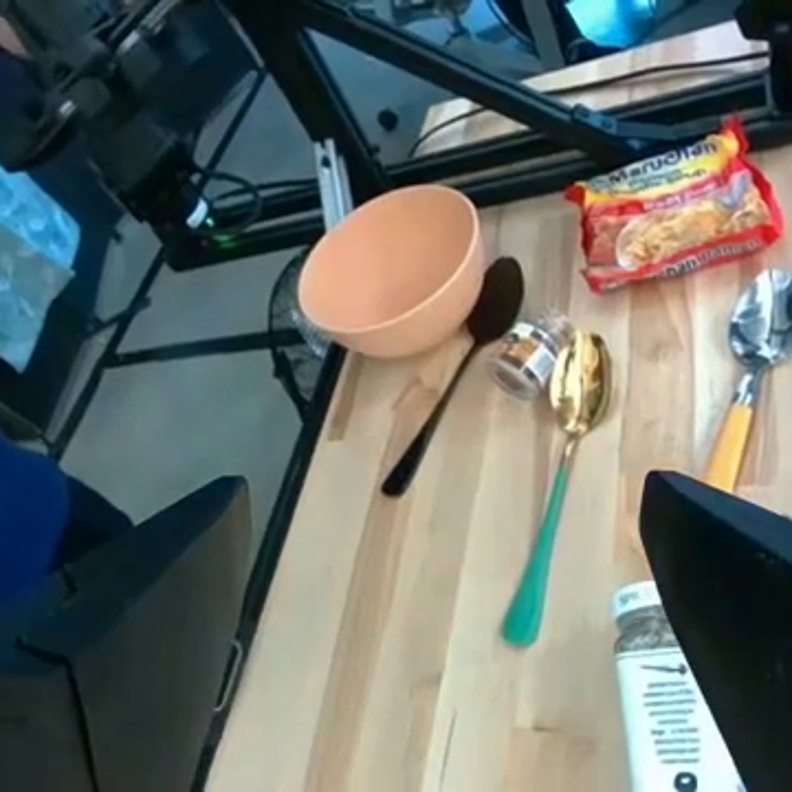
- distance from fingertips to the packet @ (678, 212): 17.5 inches
